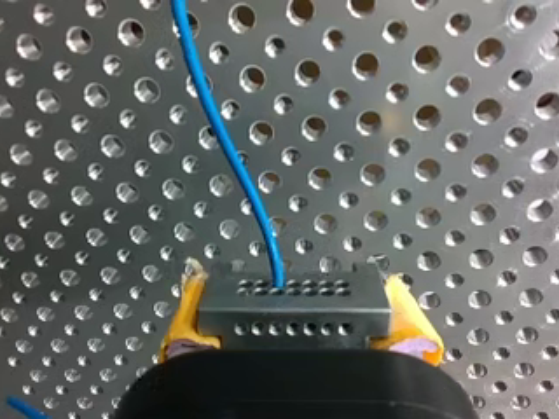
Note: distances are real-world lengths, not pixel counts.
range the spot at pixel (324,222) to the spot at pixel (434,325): 2.7in
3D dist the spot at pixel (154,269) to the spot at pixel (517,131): 6.3in
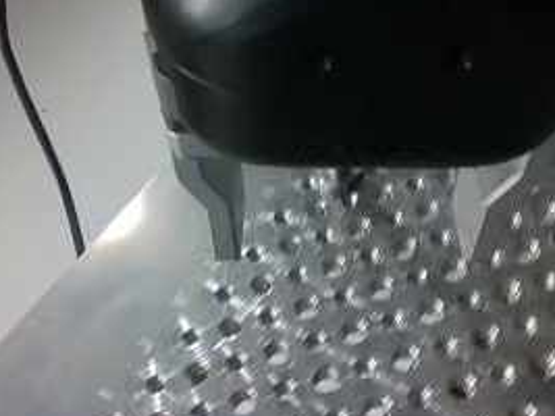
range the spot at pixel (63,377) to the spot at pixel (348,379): 3.9in
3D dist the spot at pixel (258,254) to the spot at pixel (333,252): 1.2in
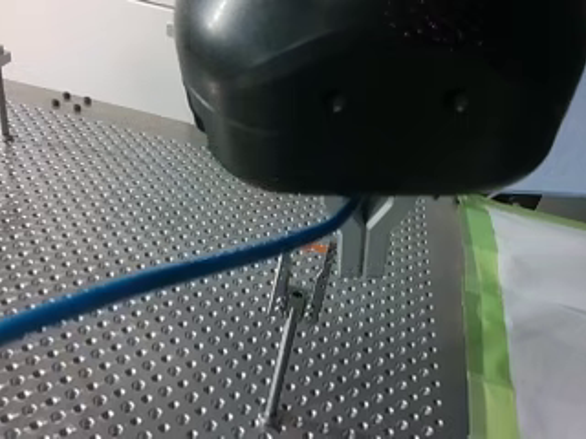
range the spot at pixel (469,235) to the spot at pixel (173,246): 14.2in
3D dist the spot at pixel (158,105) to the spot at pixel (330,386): 39.0in
